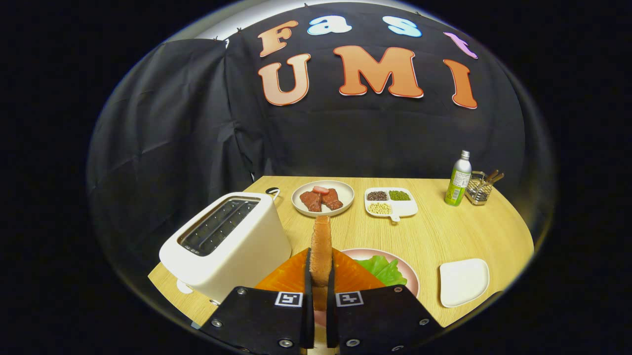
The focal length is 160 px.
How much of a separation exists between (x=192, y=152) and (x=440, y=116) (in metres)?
1.242

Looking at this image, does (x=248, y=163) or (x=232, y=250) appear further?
(x=248, y=163)

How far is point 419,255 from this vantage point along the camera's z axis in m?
0.275

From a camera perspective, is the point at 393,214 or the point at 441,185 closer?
the point at 393,214

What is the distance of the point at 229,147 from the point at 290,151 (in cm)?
38.4

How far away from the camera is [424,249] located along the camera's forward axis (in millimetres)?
287

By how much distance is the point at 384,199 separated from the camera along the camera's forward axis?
496mm

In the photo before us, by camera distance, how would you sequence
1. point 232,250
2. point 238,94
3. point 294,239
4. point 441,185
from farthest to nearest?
1. point 238,94
2. point 441,185
3. point 294,239
4. point 232,250

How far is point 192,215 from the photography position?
682 millimetres

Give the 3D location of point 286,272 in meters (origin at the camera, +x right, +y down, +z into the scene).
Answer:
(-0.024, 0.072, 0.096)

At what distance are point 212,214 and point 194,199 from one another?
70.8cm

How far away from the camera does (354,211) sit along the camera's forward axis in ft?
1.550

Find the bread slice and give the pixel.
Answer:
[321,241]

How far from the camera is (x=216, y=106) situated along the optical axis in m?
0.703

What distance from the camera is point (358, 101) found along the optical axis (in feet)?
2.055

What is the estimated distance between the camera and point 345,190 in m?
0.579

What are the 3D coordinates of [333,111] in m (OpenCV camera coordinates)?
(0.062, -0.394, 0.694)

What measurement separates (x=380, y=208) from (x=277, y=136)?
73.5 centimetres
